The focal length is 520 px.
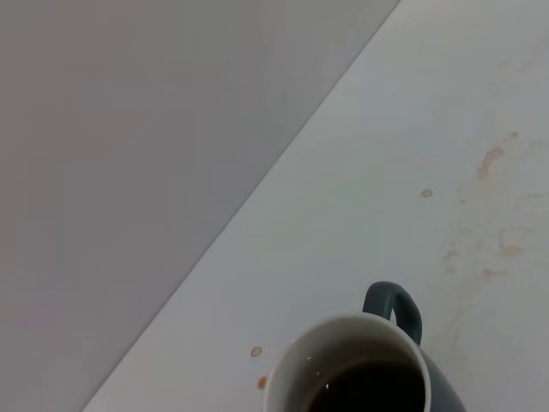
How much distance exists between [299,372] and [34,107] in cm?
23.3

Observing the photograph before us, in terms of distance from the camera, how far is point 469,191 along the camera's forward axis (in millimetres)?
390

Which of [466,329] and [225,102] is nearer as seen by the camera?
[466,329]

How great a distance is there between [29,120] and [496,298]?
1.031 feet

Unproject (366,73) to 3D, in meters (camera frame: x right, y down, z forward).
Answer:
(0.104, -0.143, 0.555)

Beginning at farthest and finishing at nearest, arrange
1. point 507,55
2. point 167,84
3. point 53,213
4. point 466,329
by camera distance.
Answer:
point 507,55
point 167,84
point 53,213
point 466,329

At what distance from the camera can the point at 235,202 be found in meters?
0.493

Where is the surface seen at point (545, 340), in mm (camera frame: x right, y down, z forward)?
(156, 74, 297)

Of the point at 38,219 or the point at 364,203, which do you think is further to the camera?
the point at 364,203

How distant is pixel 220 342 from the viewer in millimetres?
402

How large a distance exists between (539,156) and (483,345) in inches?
6.13

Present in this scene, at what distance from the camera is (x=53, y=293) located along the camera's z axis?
1.242ft

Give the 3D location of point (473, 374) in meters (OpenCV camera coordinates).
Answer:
(0.117, 0.095, 0.302)

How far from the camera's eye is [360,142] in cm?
48.5

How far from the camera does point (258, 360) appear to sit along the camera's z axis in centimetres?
37.5

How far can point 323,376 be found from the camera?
276 millimetres

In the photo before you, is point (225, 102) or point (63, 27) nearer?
point (63, 27)

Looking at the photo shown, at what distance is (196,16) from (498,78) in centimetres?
26.3

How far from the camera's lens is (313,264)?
0.410 metres

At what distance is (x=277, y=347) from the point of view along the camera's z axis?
1.230 feet

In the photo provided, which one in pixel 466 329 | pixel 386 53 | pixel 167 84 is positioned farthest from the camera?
pixel 386 53

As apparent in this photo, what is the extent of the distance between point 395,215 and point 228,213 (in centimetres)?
15.9

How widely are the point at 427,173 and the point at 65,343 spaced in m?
0.309
